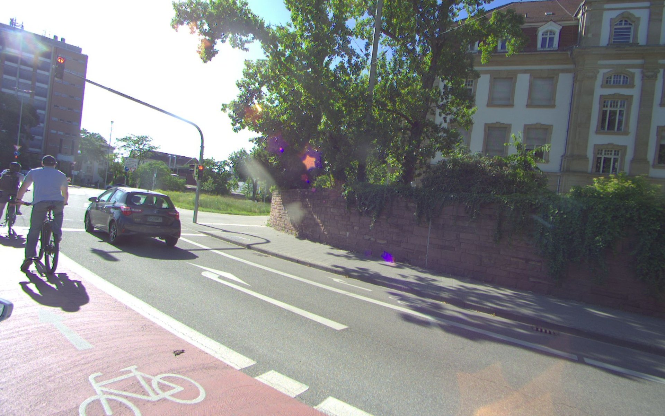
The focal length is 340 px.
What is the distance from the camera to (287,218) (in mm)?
18988

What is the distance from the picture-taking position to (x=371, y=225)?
42.8 feet

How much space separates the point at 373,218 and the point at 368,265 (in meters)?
2.26

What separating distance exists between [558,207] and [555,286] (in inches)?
78.0

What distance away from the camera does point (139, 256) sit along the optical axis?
26.3 ft

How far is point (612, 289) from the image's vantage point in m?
8.31

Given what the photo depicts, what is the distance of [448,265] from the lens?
35.2 feet

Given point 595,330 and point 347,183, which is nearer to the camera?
point 595,330

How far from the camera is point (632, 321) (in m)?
7.30

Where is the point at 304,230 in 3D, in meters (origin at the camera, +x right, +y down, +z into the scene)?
(-1.45, 0.63, 16.87)

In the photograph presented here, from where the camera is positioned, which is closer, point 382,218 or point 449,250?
point 449,250

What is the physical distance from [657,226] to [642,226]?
268 millimetres

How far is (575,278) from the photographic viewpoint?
8.71 metres

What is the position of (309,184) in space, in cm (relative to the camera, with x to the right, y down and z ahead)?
(-144, -183, 2009)

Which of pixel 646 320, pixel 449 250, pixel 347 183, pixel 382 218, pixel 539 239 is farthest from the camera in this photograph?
pixel 347 183

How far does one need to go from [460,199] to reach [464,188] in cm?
41

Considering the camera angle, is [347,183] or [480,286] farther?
[347,183]

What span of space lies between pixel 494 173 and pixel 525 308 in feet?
15.1

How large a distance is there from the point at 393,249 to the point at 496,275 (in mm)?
3501

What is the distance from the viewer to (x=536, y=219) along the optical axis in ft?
30.0

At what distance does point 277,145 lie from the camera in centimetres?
1793

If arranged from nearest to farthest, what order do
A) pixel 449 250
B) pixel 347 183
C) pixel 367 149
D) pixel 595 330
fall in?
pixel 595 330 < pixel 449 250 < pixel 347 183 < pixel 367 149

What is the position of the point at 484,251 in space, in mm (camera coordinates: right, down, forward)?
(4419, 967, 10075)
